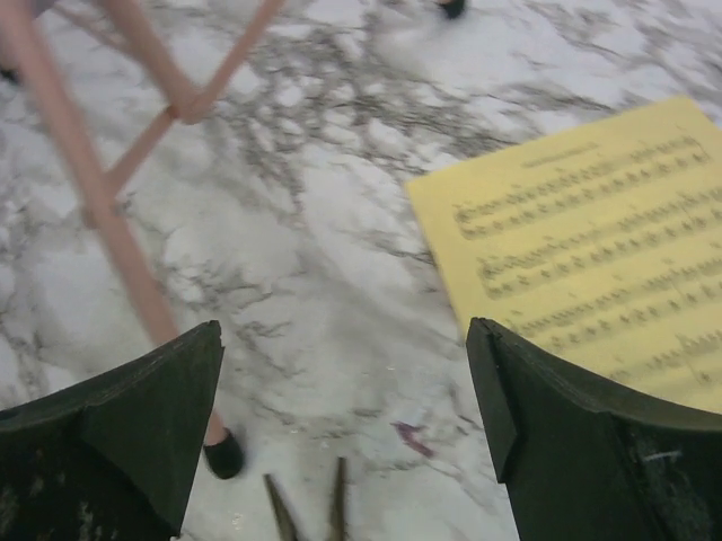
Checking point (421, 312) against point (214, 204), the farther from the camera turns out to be point (214, 204).
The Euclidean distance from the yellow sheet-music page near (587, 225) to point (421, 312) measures 122 mm.
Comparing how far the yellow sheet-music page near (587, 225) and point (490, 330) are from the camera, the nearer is point (490, 330).
